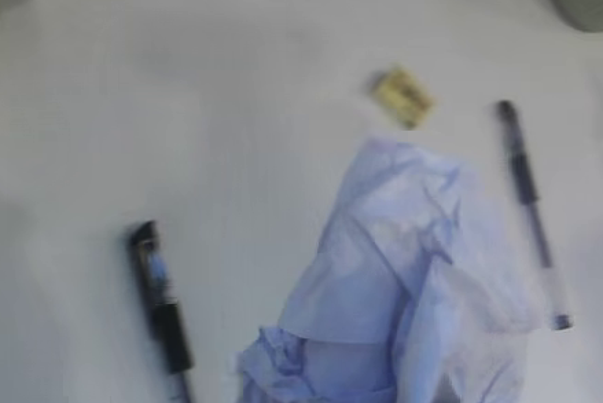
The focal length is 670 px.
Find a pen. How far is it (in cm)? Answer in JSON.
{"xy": [559, 321], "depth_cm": 42.2}
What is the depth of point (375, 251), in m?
0.139
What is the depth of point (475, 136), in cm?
42.3
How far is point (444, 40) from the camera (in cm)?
43.0
